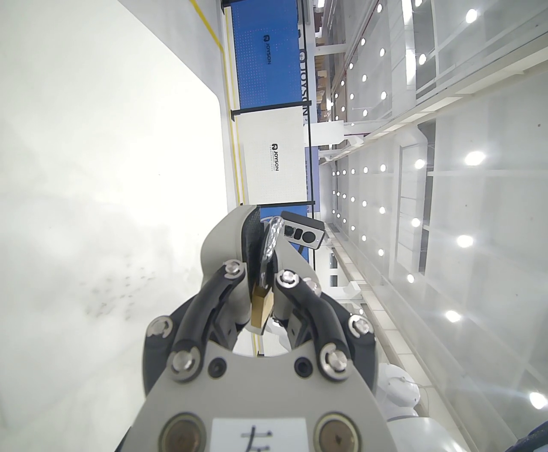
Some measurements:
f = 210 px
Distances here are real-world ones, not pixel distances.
Give an estimate of the distance between the point at column 484, row 122 and the point at column 447, row 313. 14.2 ft
The point at column 447, row 313 further away than the point at column 402, row 387? Yes or no? Yes
Which is nearest the camera out of the point at column 356, row 173 and the point at column 474, row 125? The point at column 474, row 125
What is the depth value of the point at column 484, row 122? 12.0 ft
